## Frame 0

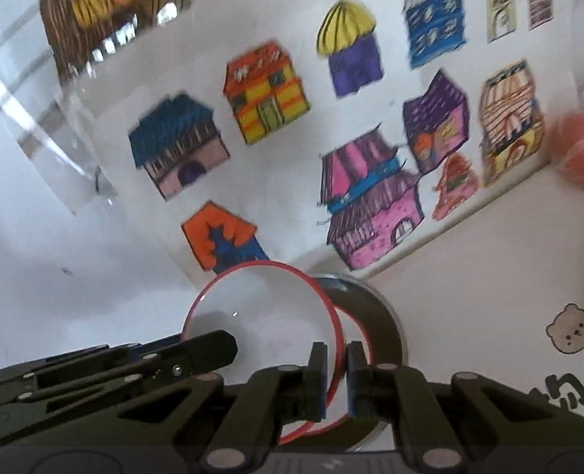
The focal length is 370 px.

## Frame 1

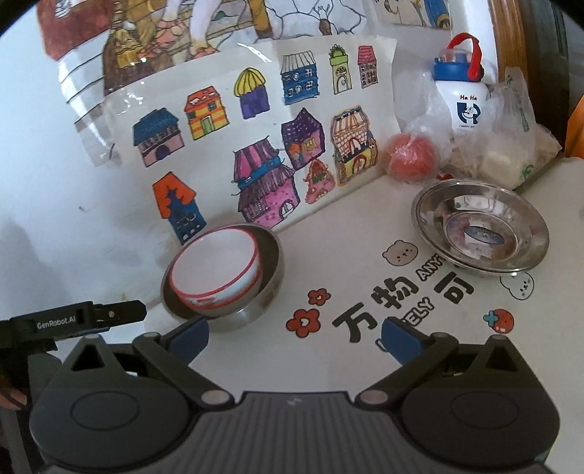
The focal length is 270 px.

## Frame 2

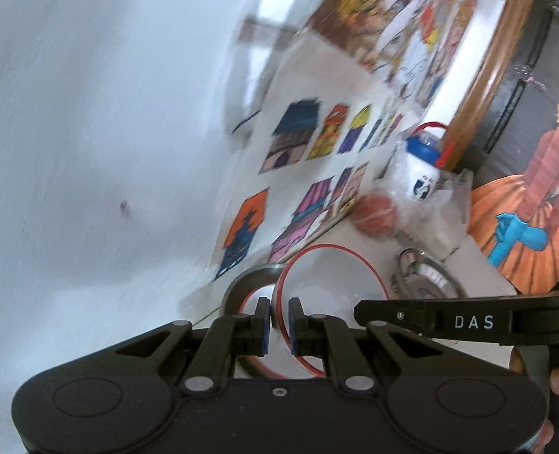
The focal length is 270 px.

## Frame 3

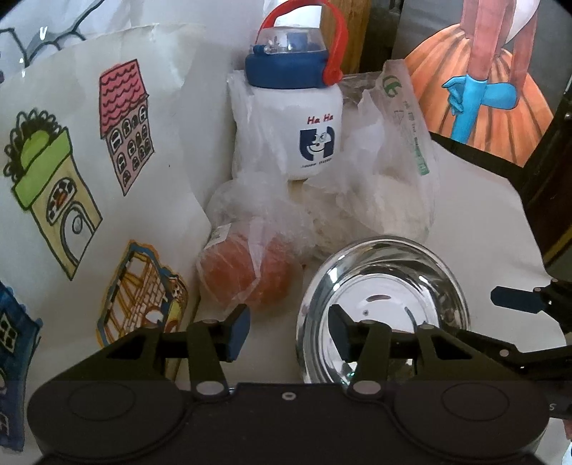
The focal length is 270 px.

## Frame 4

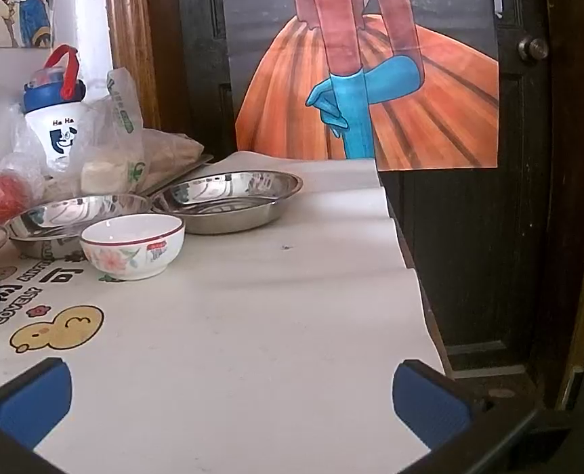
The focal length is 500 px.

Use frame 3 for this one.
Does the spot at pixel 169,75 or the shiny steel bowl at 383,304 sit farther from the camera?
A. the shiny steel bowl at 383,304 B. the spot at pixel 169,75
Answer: A.
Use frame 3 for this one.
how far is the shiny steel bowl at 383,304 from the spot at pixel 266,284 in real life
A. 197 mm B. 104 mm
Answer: B.
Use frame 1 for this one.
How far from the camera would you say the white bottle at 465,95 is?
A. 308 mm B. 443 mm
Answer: A.
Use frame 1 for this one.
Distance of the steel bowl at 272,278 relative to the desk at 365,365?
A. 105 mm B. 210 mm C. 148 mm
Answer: A.
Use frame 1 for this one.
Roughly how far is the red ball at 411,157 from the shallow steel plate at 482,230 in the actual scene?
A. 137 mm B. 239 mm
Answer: A.
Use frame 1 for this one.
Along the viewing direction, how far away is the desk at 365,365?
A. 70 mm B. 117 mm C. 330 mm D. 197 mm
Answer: D.
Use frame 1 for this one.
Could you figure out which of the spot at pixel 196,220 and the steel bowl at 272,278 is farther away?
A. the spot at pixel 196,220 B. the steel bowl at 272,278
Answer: A.
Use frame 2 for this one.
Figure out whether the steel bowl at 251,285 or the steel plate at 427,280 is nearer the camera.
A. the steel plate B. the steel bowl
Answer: B.
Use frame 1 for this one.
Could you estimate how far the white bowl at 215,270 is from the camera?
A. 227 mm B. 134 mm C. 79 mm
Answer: A.
